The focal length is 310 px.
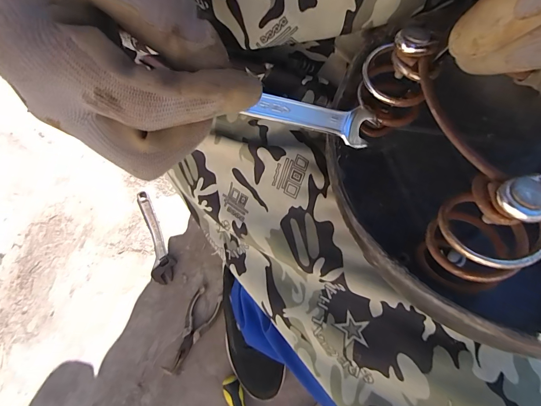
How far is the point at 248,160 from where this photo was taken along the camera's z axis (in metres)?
0.221

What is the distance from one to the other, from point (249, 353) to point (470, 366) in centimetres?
42.4

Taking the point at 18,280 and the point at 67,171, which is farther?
the point at 67,171

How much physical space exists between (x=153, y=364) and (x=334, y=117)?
0.583m

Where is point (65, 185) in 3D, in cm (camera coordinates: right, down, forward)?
(-43.4, -3.8, 66.0)

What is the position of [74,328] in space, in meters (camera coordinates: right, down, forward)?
(-0.371, 0.237, 0.591)

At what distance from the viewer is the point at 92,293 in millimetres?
608

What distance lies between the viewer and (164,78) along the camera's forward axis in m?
0.121

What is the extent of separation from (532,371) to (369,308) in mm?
84

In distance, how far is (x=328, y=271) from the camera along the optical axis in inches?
7.76

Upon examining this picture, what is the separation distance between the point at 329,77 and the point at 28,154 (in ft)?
2.366

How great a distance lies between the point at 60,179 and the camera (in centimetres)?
66.4

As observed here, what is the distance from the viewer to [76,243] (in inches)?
24.77

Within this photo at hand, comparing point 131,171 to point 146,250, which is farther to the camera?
point 146,250

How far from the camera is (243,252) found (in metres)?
0.254

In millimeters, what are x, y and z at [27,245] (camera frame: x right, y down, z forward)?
(-487, 86, 626)

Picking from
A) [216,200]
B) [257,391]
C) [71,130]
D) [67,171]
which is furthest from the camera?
[67,171]

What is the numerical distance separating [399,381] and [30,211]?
73.3cm

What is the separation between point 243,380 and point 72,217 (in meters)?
0.466

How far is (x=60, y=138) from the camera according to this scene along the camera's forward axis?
685 millimetres

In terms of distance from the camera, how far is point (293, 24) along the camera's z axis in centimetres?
17.9

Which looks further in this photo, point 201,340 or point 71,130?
point 201,340

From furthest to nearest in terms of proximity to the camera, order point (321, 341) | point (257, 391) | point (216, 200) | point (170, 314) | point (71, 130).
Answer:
1. point (170, 314)
2. point (257, 391)
3. point (216, 200)
4. point (321, 341)
5. point (71, 130)
